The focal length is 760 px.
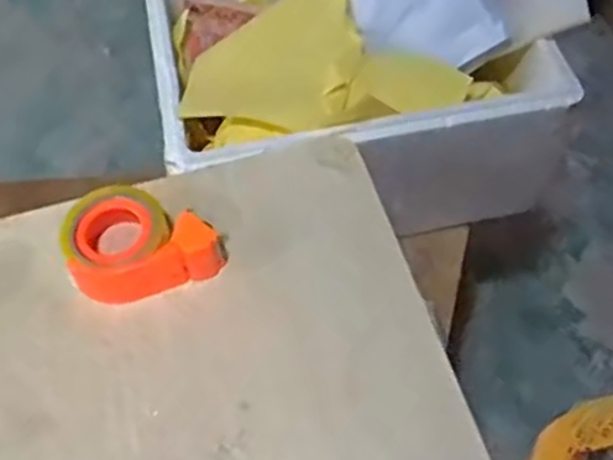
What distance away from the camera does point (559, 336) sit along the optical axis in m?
1.484

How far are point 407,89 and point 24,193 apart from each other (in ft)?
1.845

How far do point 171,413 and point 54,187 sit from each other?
1.689 feet

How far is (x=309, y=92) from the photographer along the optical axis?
3.032 ft

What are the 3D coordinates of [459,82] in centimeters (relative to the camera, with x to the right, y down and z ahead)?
(20.7, -20.1, 102.3)

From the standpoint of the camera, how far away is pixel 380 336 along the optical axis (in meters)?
0.710

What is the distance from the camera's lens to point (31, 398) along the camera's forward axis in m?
0.719

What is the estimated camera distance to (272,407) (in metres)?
0.703

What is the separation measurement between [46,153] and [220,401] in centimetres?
127.5

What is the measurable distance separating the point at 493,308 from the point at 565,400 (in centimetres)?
21.0

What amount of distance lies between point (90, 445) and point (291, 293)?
225 mm

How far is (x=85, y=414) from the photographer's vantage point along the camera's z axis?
2.338 ft

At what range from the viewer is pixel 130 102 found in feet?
6.184

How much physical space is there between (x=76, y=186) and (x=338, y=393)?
0.587 metres

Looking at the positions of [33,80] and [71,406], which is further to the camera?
[33,80]

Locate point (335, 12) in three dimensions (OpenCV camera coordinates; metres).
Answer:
(0.039, -0.292, 1.007)

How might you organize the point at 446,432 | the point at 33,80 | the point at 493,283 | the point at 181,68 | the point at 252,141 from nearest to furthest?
1. the point at 446,432
2. the point at 252,141
3. the point at 181,68
4. the point at 493,283
5. the point at 33,80

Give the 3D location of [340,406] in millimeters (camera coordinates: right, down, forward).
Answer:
(30, 156, 699)

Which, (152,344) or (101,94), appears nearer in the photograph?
(152,344)

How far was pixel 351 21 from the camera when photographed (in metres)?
1.012

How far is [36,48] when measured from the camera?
6.141ft

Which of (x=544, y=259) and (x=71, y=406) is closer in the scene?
(x=71, y=406)

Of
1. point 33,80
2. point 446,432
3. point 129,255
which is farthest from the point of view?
point 33,80
